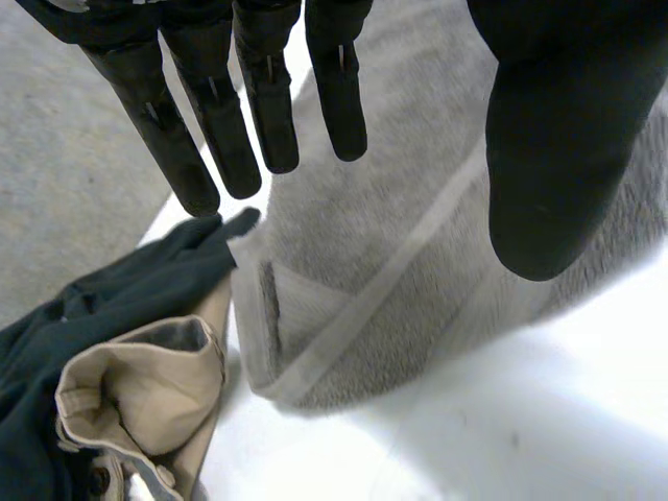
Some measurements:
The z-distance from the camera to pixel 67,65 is 524 mm.
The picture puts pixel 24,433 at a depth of 227 mm.
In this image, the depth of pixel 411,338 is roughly 223 mm.
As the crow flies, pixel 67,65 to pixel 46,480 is 508 mm.
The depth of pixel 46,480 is 230 mm.
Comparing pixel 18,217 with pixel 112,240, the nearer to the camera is pixel 18,217.
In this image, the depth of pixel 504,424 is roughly 177 mm.
